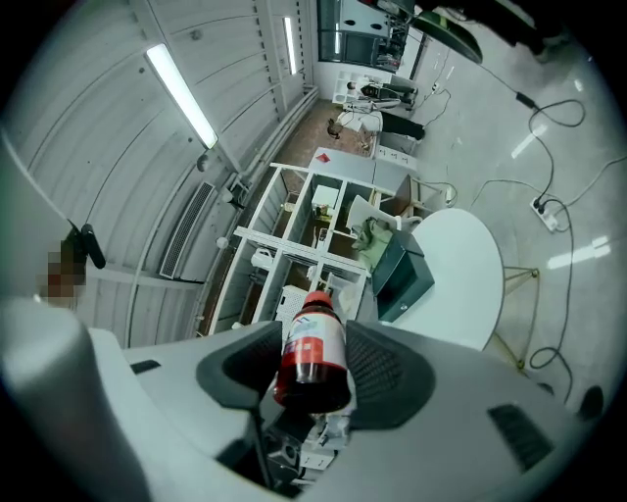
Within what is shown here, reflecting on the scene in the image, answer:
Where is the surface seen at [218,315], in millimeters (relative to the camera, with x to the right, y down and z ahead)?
(-959, 688, 1285)

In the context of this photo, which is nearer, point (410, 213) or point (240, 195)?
point (410, 213)

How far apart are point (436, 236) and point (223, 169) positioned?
2.730 meters

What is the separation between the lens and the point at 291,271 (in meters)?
1.993

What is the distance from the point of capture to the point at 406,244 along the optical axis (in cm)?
43.4

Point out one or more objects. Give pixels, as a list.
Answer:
- bottle (312, 352)

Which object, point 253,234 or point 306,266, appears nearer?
point 253,234

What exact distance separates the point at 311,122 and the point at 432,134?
2.771m

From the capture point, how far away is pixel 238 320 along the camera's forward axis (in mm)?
1763

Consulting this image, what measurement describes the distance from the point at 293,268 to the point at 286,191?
3.928ft

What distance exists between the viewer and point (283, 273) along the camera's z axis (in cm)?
180.4

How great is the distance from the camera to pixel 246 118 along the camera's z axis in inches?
75.99

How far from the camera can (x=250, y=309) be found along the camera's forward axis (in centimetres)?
184.6

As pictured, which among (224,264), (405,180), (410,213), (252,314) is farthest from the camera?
(224,264)

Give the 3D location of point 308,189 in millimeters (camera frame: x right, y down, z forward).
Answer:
(-58, -707, 1720)

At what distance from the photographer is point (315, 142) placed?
2.726 metres

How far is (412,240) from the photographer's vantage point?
0.463 metres

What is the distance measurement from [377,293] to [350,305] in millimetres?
807
